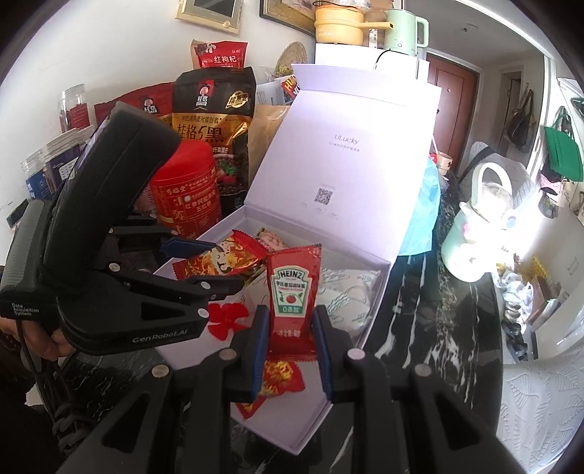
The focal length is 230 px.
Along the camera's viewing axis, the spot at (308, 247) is 14.4 cm out.
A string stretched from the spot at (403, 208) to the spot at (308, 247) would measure 16.5 cm.
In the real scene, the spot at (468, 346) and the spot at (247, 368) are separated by 30.8 cm, point to point.
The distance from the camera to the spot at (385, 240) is 24.8 cm.
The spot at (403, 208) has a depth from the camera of 24.1 cm.
